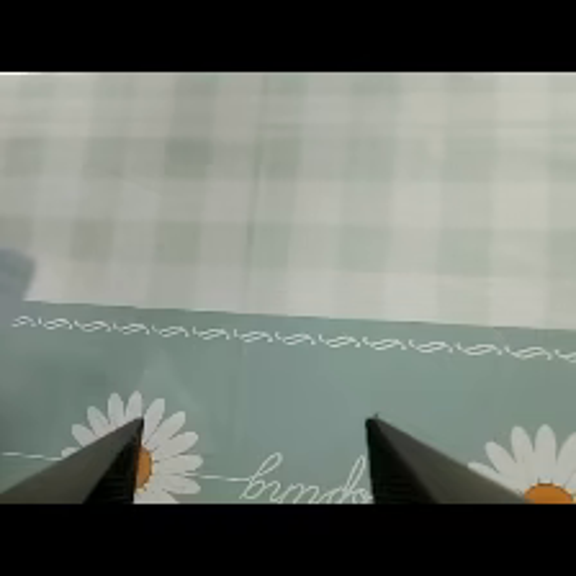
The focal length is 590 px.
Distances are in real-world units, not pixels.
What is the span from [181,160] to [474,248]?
0.872ft

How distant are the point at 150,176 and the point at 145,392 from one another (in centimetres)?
19.7

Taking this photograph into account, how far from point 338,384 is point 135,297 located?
19.1 cm

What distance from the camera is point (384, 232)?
49.1 centimetres

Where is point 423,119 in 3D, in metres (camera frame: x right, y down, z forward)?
(0.148, -0.172, 0.505)

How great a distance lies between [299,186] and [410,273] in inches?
4.79

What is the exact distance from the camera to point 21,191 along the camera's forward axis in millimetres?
560

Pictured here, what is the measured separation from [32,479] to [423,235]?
408mm

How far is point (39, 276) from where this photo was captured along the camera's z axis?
1.761ft

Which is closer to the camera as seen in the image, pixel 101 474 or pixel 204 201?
pixel 101 474

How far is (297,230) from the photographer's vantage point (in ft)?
1.655

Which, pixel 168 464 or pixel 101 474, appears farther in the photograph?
pixel 168 464

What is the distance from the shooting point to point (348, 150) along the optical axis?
510 mm

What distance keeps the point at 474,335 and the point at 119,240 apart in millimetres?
313

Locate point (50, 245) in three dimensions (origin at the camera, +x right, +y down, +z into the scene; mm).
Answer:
(-184, -69, 542)

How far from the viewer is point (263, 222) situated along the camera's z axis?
511 millimetres

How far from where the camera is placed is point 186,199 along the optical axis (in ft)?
1.732

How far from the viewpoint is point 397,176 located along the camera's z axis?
49.8cm

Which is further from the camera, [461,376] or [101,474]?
[461,376]

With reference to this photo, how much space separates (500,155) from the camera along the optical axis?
487mm

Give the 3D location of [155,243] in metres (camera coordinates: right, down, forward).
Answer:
(-0.084, -0.069, 0.525)
